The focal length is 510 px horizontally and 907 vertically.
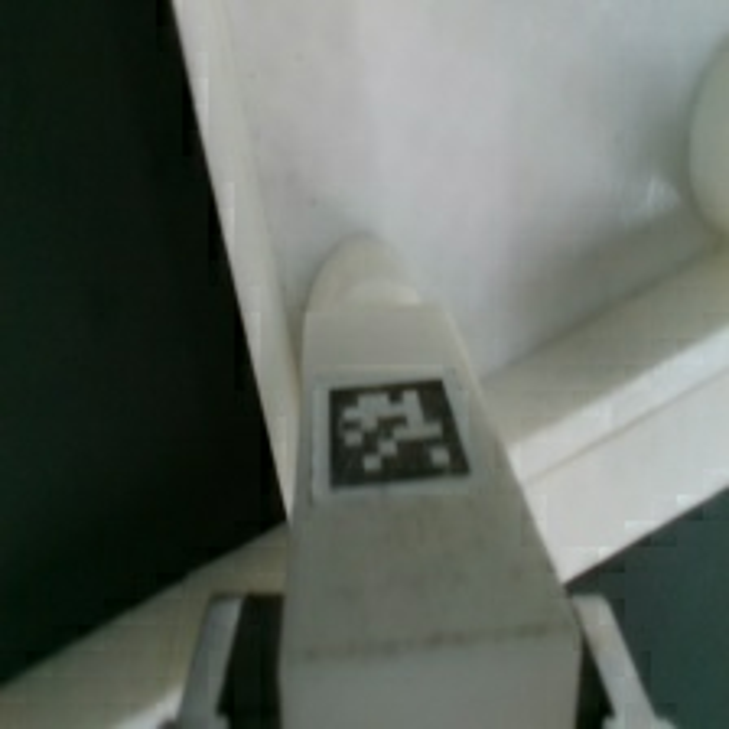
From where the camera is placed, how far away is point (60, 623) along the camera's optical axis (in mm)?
152

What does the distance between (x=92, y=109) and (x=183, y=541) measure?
2.80 inches

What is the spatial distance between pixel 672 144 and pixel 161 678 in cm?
16.2

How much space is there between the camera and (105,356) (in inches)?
5.47

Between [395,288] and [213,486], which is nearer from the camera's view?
[395,288]

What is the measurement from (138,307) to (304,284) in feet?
0.145

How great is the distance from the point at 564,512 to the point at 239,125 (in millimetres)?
98

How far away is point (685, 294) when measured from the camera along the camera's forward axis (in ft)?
0.484

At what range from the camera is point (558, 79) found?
0.458 feet

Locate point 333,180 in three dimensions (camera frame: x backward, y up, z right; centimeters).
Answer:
(-13.7, 2.7, -1.0)

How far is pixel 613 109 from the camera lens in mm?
144

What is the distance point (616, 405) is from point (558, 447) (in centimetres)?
1.6

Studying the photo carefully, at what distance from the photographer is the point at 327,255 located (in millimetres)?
140

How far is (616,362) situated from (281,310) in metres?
0.089

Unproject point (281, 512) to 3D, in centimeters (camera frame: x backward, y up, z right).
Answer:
(-15.5, -2.6, -2.7)

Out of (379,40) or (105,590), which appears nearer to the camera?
(379,40)

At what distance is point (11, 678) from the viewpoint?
0.503ft

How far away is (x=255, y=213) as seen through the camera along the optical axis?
122 millimetres

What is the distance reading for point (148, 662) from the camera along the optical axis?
0.136m

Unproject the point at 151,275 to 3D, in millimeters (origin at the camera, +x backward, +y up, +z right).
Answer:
(-137, 12, -58)

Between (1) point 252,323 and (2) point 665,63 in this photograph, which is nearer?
(1) point 252,323
